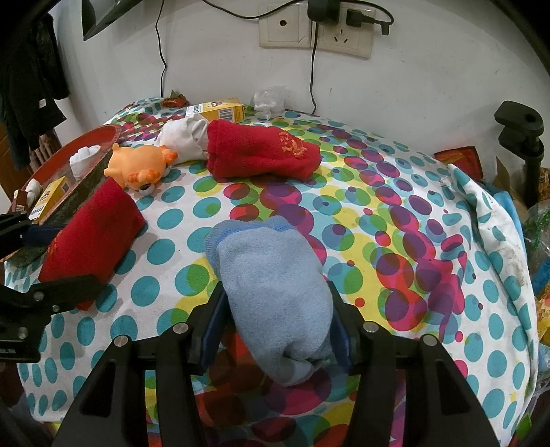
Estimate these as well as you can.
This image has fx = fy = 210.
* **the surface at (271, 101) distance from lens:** 27.6 centimeters
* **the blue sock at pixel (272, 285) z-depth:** 9.0 centimeters
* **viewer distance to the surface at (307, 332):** 8.0 centimeters
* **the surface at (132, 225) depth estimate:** 13.8 centimeters
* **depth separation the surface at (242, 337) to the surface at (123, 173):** 7.4 centimeters
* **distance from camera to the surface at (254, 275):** 9.4 centimeters
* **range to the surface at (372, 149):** 23.6 centimeters
